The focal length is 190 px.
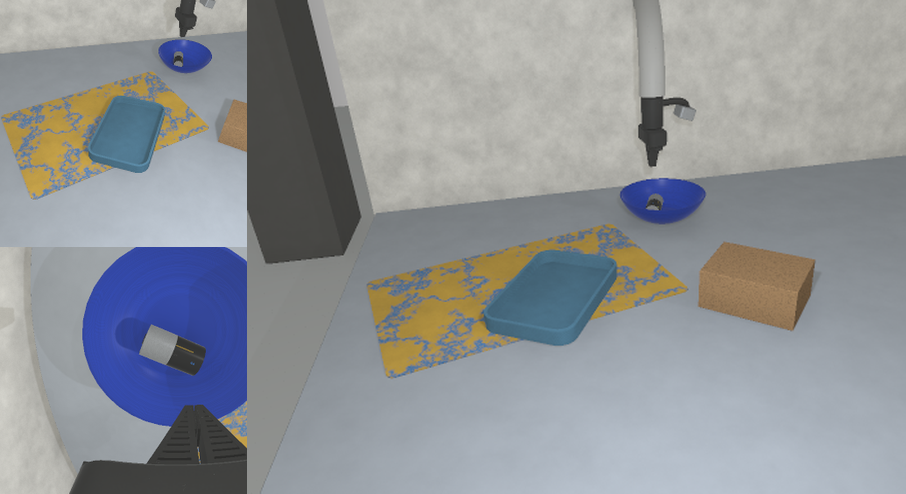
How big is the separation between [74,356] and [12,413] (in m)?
0.127

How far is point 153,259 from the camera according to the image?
0.143 m

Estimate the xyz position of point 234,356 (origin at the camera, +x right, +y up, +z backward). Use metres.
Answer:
(0.118, 0.013, -0.177)

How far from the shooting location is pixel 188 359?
0.170 metres

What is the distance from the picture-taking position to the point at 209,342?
190 millimetres

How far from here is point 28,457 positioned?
262 millimetres

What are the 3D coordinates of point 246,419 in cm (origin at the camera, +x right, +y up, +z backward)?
(17.1, -7.5, -22.2)

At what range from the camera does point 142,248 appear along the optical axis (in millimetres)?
128

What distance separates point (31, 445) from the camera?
273 mm

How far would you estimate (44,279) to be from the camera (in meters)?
0.212

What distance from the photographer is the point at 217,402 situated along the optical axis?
182 millimetres

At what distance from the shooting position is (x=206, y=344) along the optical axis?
0.632 ft

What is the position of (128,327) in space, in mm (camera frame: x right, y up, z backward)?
(5, 46, -200)
